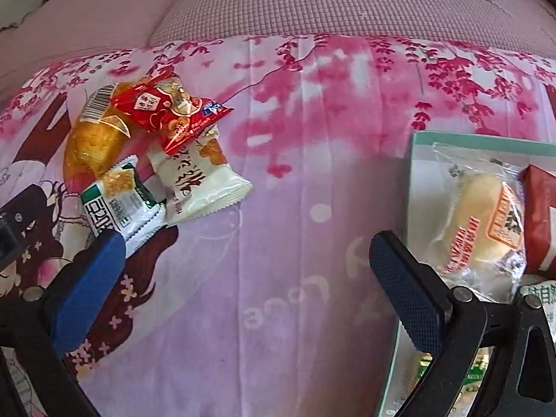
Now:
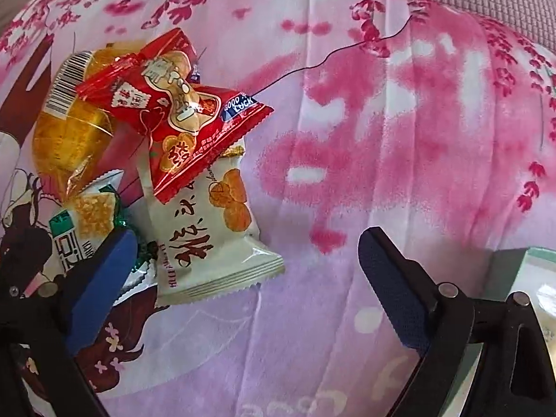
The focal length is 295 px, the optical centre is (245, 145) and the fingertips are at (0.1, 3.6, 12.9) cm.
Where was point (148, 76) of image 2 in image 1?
[158, 87]
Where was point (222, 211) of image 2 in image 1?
[209, 158]
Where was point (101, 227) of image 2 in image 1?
[124, 187]
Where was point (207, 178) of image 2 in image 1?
[196, 145]
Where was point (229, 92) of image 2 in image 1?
[206, 99]
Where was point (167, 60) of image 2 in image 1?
[168, 80]
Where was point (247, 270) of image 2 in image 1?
[230, 189]
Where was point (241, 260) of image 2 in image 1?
[225, 183]
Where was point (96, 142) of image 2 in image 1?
[119, 139]
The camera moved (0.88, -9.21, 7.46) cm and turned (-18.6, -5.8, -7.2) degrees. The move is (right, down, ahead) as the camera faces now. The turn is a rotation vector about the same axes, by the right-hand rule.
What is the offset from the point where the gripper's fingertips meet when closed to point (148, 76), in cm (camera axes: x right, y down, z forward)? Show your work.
Match in image 1: (158, 87)
Lens distortion: small
Corrected for the turn = (158, 87) rotated by (18.6, 5.8, 7.2) degrees = (196, -31)
Parallax in y = -31 - 76 = -107 px
Pixels from centre = -31 - 145 = -176 px
Depth = (focal length * move down - pixels from centre * move ahead) / parallax = (295 * (-9.21) - (-176) * 7.46) / (-107) = (-2716.95 - (-1312.96)) / (-107) = -1403.99 / (-107) = 13.1 cm
Right of the camera: about -4.6 cm
Down from the camera: about -3.2 cm
From the fingertips = (right, down, depth) - fingertips = (-4.6, -3.2, 13.1) - (0.1, 3.6, 12.9) = (-4.7, -6.8, 0.2) cm
Between the fingers? no
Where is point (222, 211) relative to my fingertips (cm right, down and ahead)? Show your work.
Match in image 1: (209, 158)
Lens distortion: small
Corrected for the turn = (209, 158) rotated by (18.6, 5.8, 7.2) degrees = (243, 57)
Parallax in y = 57 - 211 = -154 px
Pixels from centre = 57 - 145 = -88 px
Depth = (focal length * move down - pixels from centre * move ahead) / parallax = (295 * (-9.21) - (-88) * 7.46) / (-154) = (-2716.95 - (-656.48)) / (-154) = -2060.47 / (-154) = 13.4 cm
Right of the camera = (x - centre x) * depth / focal length = (222 - 245) * 13.4 / 295 = -1.0 cm
Down from the camera = (y - centre y) * depth / focal length = (211 - 145) * 13.4 / 295 = 3.0 cm
From the fingertips = (right, down, depth) - fingertips = (-1.0, 3.0, 13.4) - (0.1, 3.6, 12.9) = (-1.1, -0.6, 0.5) cm
Between the fingers? maybe
